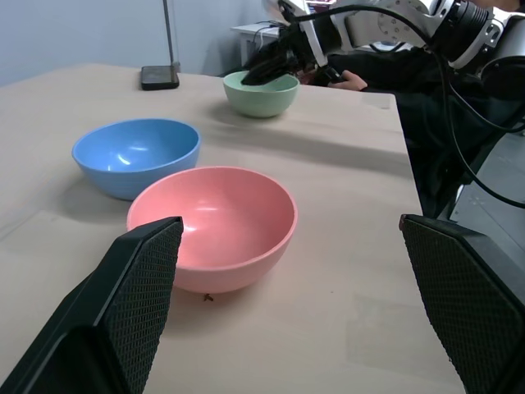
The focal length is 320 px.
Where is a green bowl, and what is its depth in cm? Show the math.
Location: (261, 93)
Edges: (224, 92), (295, 97)
Span in the image = √((295 - 224)² + (97 - 92)²) = 71 px
True span ≈ 11.8 cm
Depth = focal length × true span / span in the image = 320 × 11.8 / 71 = 53.2 cm
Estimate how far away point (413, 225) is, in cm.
9.6
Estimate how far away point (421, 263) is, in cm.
9.1
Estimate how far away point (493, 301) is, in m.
0.062
